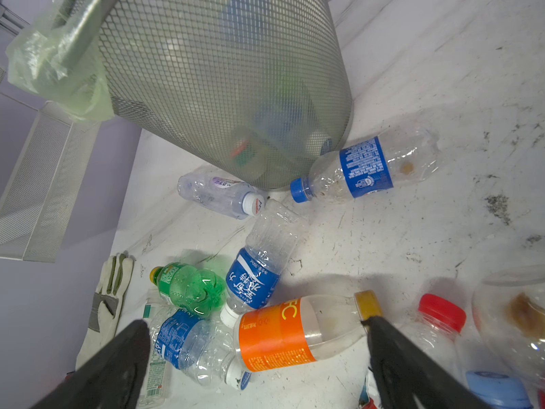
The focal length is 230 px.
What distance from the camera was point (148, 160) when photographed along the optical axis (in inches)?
24.68

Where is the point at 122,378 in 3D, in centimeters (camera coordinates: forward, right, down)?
(7.6, -5.2, 5.6)

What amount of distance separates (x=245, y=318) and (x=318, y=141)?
215 millimetres

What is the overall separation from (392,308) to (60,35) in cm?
33.1

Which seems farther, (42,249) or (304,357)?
(42,249)

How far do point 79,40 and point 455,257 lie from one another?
332 millimetres

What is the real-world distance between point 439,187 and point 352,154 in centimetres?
9.8

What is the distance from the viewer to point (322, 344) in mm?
232

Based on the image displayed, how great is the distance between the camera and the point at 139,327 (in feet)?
0.287

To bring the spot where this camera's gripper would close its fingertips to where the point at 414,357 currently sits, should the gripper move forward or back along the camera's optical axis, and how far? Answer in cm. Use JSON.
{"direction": "back", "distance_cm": 2.2}

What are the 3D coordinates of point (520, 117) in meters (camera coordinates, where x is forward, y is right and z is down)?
(0.243, 0.242, -0.081)

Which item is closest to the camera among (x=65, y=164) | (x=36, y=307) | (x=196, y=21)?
(x=196, y=21)

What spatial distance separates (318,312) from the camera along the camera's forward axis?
241mm

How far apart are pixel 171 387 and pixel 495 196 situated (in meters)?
0.488

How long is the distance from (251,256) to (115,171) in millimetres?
589

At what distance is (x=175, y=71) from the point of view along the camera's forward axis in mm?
147

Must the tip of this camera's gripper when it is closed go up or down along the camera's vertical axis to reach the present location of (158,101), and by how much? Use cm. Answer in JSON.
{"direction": "up", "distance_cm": 12.0}

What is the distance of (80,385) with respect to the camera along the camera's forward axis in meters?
0.060

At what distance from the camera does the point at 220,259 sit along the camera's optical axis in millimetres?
388

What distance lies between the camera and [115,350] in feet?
0.242

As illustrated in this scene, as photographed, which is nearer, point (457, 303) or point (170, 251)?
point (457, 303)

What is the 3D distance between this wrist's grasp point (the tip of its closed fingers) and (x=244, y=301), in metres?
0.198

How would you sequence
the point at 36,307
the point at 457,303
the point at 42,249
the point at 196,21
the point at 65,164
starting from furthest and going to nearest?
the point at 36,307 → the point at 65,164 → the point at 42,249 → the point at 457,303 → the point at 196,21

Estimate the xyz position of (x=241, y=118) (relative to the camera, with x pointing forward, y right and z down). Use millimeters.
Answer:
(204, -29, -73)

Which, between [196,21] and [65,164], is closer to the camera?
[196,21]

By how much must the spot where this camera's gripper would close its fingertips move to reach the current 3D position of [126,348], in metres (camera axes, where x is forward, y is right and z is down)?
(-0.017, -0.043, -0.001)

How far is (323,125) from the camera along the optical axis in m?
0.272
